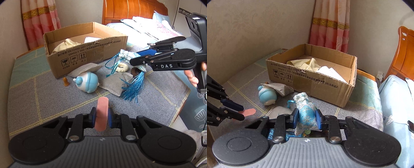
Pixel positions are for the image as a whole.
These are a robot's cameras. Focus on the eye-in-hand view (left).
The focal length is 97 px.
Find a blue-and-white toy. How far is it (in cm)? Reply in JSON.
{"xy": [87, 83], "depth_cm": 19.2}
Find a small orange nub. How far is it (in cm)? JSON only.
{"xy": [66, 81], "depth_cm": 22.2}
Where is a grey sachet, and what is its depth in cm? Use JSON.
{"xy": [115, 83], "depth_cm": 21.8}
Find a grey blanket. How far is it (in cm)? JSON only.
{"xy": [39, 98], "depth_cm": 20.2}
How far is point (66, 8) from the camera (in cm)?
80.8
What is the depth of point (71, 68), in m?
0.245
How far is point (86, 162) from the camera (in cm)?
3.8
